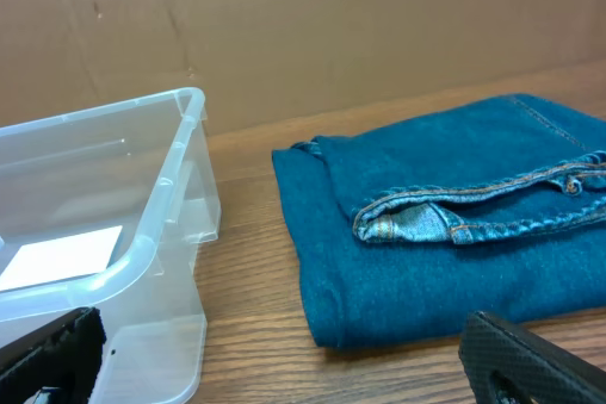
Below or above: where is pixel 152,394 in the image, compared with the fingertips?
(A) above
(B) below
B
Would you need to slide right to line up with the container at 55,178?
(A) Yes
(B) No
B
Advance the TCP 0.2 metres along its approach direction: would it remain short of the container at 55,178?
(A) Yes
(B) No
A
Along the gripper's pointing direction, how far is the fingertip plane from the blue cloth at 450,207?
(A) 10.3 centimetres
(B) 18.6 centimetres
B
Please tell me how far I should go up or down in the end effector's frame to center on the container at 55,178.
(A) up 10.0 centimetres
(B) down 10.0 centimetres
B
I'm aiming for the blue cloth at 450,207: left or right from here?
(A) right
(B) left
A
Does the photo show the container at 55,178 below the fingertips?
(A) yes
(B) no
B
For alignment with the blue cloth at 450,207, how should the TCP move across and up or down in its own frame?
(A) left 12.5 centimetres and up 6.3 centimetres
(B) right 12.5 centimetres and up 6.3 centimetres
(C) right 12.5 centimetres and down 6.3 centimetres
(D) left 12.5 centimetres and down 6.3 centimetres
C
